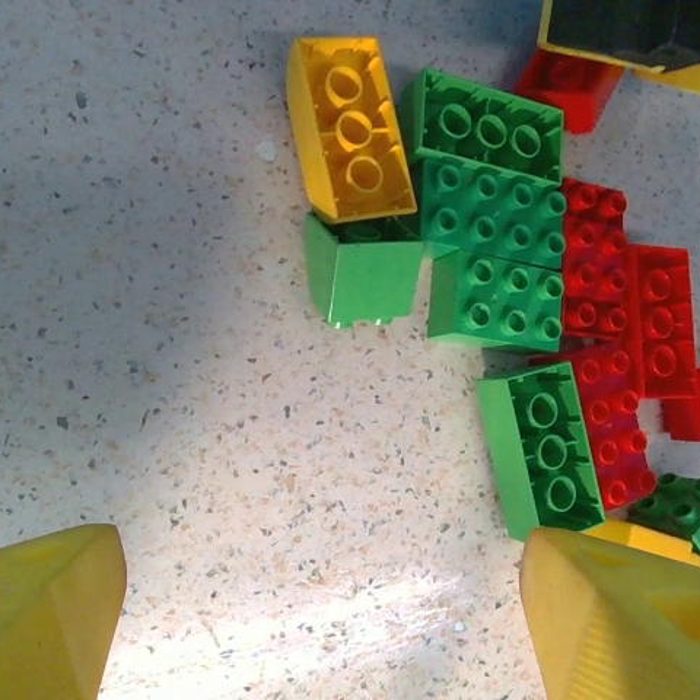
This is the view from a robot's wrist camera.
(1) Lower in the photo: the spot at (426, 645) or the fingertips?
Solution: The spot at (426, 645) is lower in the photo.
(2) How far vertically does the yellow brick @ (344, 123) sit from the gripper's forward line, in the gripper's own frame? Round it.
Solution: Should be 5 cm up.
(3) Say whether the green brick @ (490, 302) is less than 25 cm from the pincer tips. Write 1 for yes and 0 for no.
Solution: 1
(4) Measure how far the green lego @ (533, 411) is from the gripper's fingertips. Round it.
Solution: Around 15 cm, I'd say.
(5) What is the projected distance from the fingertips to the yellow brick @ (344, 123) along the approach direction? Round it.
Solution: Roughly 14 cm ahead of the tips.
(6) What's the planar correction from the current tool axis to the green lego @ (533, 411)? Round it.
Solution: The gripper should go 8 cm right and 5 cm down.
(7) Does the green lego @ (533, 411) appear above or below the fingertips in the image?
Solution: In the image, the green lego @ (533, 411) is above the fingertips.
